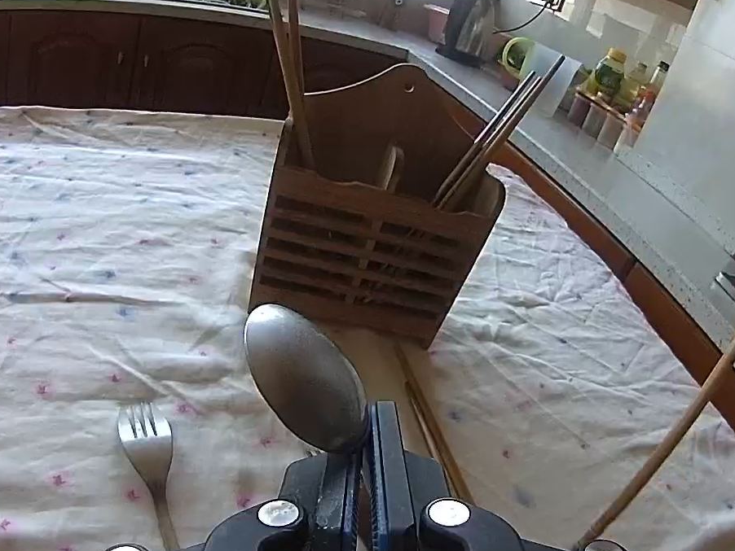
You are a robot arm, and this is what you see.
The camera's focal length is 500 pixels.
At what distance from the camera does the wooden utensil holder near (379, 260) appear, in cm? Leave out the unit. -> 33.3
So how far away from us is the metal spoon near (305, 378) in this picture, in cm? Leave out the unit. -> 9.5
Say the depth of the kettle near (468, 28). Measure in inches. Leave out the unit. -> 51.7
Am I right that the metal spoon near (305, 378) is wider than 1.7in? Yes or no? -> no
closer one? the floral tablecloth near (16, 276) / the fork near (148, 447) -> fork
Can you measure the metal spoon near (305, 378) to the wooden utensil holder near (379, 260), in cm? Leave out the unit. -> 24.1
